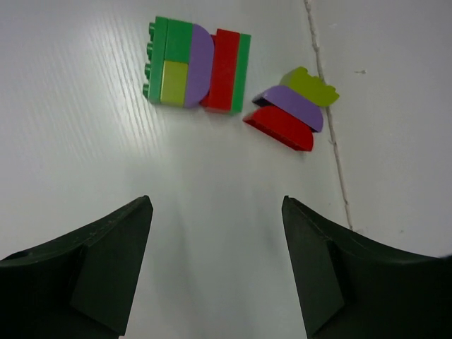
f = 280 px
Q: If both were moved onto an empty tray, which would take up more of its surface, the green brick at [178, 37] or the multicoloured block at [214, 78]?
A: The multicoloured block
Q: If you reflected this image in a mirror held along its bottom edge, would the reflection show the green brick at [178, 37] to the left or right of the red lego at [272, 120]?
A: Left
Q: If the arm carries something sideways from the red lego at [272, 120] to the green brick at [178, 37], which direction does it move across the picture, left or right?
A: Left
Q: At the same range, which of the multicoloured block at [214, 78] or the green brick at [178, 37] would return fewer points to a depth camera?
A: The green brick
